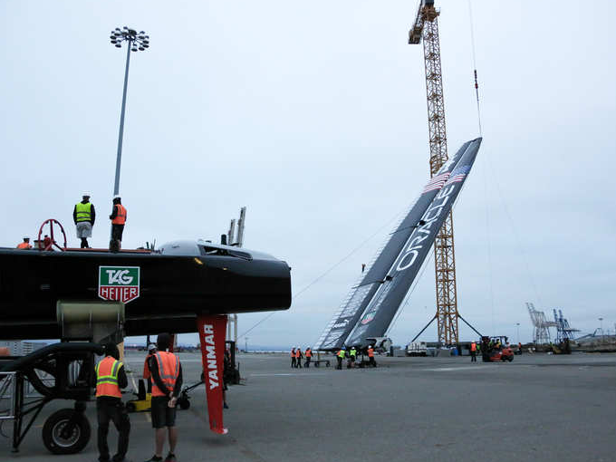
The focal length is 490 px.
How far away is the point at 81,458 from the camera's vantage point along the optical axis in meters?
6.88

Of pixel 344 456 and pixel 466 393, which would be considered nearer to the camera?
pixel 344 456

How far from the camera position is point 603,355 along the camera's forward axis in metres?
46.4

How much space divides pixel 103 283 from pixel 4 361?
6.10 ft

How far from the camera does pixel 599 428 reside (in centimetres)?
834

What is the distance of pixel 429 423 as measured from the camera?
9.15 metres

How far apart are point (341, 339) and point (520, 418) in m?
22.2

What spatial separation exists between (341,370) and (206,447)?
21709mm

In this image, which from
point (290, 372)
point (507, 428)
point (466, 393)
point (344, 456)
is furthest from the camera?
point (290, 372)

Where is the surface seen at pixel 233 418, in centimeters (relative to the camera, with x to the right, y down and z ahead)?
(-160, 400, 1042)

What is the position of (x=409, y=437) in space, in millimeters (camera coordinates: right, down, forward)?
(1626, 3333, 7850)

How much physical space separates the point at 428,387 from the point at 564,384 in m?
4.50

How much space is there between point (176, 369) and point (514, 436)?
5481 millimetres

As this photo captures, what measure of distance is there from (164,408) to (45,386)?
2.56m

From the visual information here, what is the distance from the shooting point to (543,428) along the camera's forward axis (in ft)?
28.0

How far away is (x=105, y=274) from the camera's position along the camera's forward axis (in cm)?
836

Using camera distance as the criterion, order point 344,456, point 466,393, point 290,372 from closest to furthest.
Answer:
point 344,456 → point 466,393 → point 290,372

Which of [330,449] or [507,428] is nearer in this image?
[330,449]

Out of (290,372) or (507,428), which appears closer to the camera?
(507,428)

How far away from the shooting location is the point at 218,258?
905 cm

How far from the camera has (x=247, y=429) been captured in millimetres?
8975

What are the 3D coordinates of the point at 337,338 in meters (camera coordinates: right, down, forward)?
(1.91, 6.97, 31.66)

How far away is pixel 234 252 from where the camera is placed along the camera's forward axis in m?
9.34
